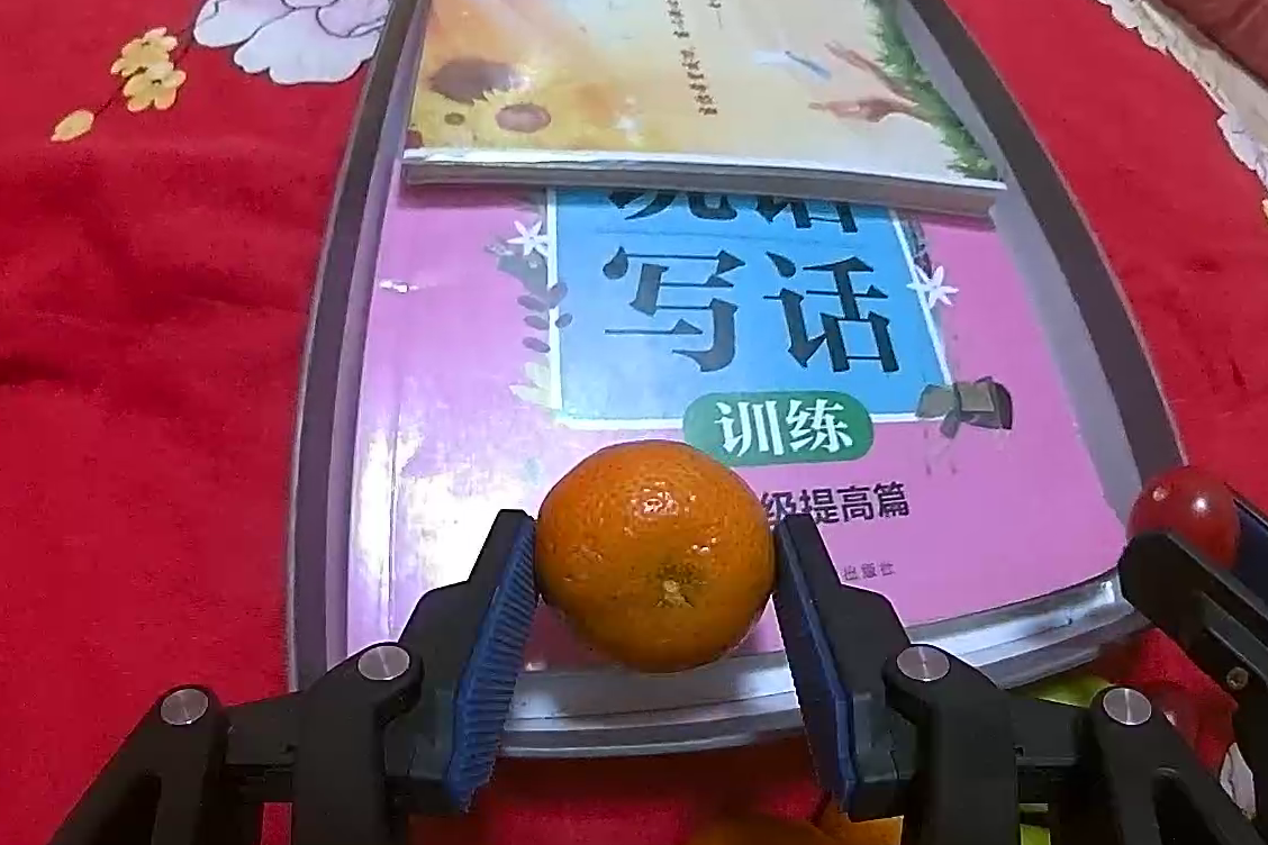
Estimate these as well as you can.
Could you tell me the width of the orange at [653, 544]? Tell me briefly.
=> Width-wise, the orange at [653, 544] comes in at 4.1 cm.
how far the orange at [653, 544] from the tomato at [1190, 503]
Tell me briefly.
=> The tomato at [1190, 503] lies at a distance from the orange at [653, 544] of about 11.6 cm.
Depth of the orange at [653, 544] from the viewer? Tell me briefly.
=> Along the camera's viewing axis, the orange at [653, 544] is 10.6 cm out.
